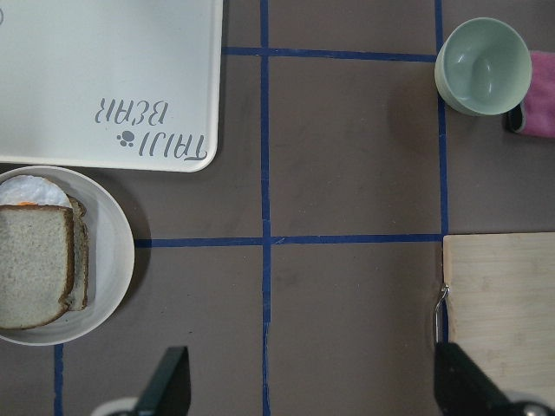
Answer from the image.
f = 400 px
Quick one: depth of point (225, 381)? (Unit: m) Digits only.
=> 0.491
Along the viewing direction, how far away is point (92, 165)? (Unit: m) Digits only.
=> 0.475
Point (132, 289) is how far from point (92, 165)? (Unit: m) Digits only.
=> 0.154
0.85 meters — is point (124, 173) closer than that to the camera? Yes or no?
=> Yes
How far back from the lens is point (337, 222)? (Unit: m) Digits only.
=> 0.513
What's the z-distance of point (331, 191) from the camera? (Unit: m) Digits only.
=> 0.513
